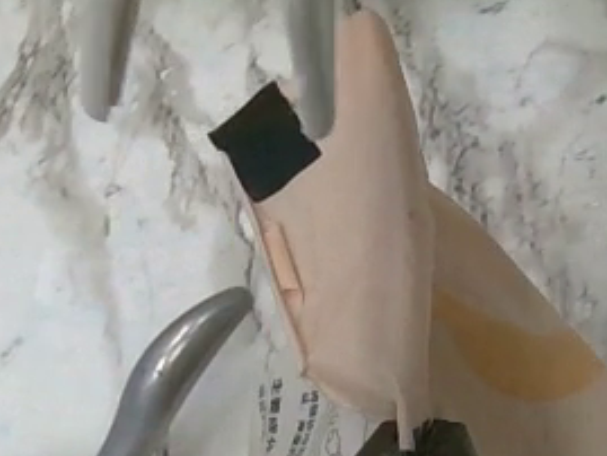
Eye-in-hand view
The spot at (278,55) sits 0.39 metres from the camera.
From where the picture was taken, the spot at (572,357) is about 0.18 metres away.
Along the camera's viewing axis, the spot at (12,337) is 0.39 metres out.
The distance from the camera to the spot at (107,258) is 0.39 metres.
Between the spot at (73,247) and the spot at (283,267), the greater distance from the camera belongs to the spot at (73,247).
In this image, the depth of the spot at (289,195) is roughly 0.18 metres.
